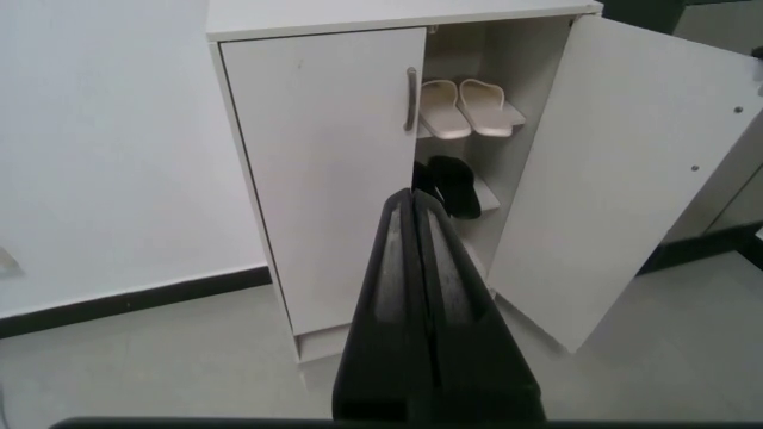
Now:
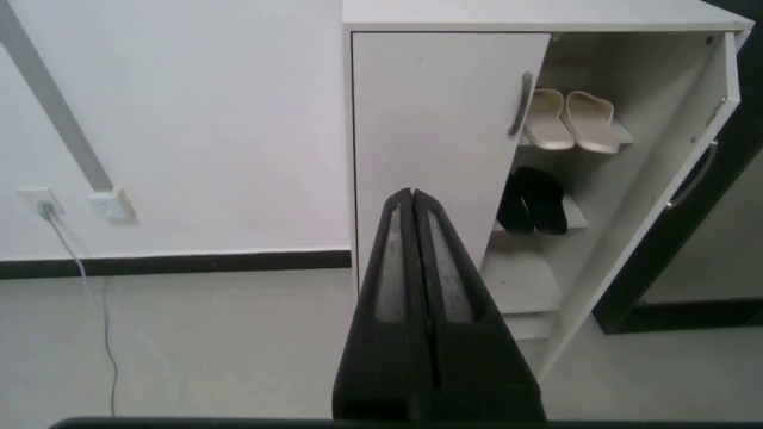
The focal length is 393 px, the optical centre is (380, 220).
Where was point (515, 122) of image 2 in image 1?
[408, 117]
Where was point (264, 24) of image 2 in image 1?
[133, 39]
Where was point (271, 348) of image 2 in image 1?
[205, 382]
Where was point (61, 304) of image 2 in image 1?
out of view
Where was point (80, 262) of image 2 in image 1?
out of view
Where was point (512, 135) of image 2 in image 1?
[408, 130]
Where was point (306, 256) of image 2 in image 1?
[232, 278]
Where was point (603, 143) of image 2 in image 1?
[498, 127]
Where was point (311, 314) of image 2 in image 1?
[245, 336]
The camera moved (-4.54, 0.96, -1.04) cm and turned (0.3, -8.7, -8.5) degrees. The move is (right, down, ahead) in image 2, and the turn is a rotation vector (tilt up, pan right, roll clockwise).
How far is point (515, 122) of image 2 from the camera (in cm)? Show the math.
In image 1: (408, 117)
Lens distortion: small
Without the rotation = (408, 117) rotated by (-0.3, 8.7, 8.5) degrees = (484, 126)
Parallax in x = 484 - 515 = -31 px
Pixels from centre = 484 - 380 = 104 px
Depth = (focal length * move right - pixels from centre * move ahead) / parallax = (393 * (-4.54) - 104 * (-1.04)) / (-31) = (-1784.22 - (-108.16)) / (-31) = -1676.06 / (-31) = 54.1 cm
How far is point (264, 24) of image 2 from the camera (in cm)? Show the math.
In image 1: (133, 39)
Lens distortion: small
Without the rotation = (133, 39) rotated by (-0.3, 8.7, 8.5) degrees = (236, 27)
Parallax in x = 236 - 264 = -28 px
Pixels from centre = 236 - 380 = -144 px
Depth = (focal length * move right - pixels from centre * move ahead) / parallax = (393 * (-4.54) - (-144) * (-1.04)) / (-28) = (-1784.22 - 149.76) / (-28) = -1933.98 / (-28) = 69.1 cm
